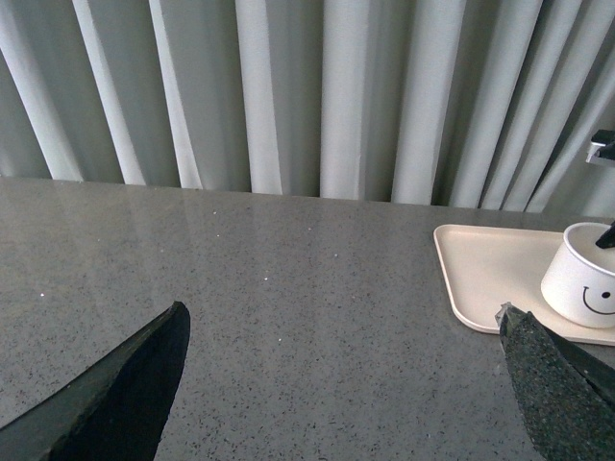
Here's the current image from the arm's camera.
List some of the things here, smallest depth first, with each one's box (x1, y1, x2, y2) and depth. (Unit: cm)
white smiley mug: [541, 223, 615, 328]; 39.9 cm
beige tray: [434, 225, 615, 346]; 52.3 cm

